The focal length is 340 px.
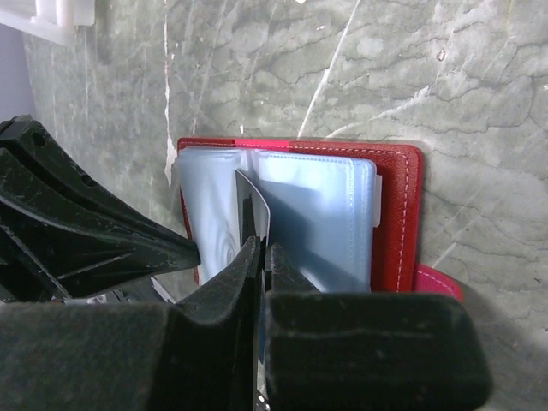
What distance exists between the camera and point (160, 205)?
10.73 inches

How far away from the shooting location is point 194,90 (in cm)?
20.1

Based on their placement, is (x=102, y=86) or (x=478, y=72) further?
(x=102, y=86)

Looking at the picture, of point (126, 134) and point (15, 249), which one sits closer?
point (15, 249)

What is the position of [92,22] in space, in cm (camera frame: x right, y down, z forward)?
(-16.7, -16.1, 29.7)

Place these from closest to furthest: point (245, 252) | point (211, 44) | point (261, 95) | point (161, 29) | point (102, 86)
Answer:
point (245, 252) → point (261, 95) → point (211, 44) → point (161, 29) → point (102, 86)

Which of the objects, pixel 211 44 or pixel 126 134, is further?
pixel 126 134

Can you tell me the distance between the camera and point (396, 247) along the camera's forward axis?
0.119 metres

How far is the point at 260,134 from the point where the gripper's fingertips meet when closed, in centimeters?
5.4

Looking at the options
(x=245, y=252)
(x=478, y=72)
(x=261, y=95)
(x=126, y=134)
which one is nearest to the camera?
(x=478, y=72)

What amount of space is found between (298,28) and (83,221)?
146 mm

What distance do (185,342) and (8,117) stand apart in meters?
0.740

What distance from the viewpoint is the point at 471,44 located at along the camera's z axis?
94 mm

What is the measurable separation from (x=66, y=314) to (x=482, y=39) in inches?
4.41

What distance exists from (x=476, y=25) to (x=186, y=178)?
0.164 m

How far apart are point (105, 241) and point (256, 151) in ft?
0.350

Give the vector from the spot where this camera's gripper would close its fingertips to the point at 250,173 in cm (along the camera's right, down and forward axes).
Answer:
(-1.2, -3.1, 1.6)

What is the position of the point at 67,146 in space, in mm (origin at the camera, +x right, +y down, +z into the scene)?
(-299, -79, 467)

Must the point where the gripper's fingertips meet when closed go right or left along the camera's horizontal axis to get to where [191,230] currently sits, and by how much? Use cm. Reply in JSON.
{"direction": "left", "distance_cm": 5.5}

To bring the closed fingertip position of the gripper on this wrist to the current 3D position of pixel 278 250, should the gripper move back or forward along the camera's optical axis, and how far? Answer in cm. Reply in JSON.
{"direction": "back", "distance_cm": 2.5}

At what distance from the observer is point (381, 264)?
0.125 metres

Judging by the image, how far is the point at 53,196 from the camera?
0.567 ft

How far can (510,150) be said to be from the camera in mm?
92

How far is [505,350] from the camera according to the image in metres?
0.103

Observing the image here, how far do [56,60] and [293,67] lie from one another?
0.415 meters

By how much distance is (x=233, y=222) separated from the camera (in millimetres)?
182

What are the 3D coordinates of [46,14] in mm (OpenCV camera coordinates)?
(-181, -146, 258)
